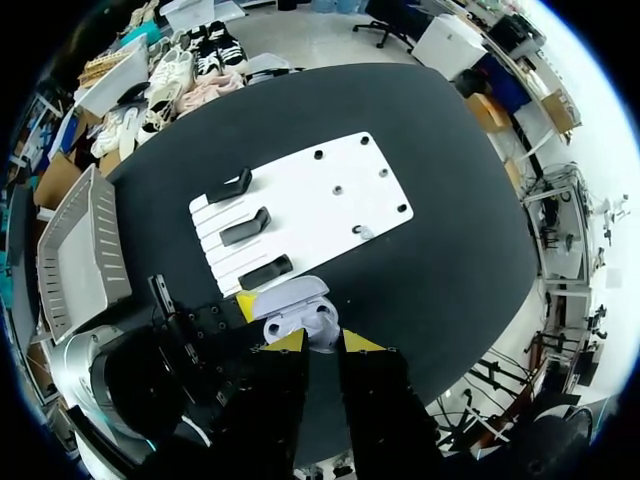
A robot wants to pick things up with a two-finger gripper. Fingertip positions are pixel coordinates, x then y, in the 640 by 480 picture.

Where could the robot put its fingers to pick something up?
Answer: [[356, 255], [364, 212]]

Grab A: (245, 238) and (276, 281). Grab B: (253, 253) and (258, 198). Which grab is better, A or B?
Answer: B

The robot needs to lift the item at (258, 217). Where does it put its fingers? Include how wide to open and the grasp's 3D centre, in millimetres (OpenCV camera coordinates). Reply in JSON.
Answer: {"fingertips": [[242, 216], [255, 245]], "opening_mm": 42, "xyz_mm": [-97, -26, 257]}

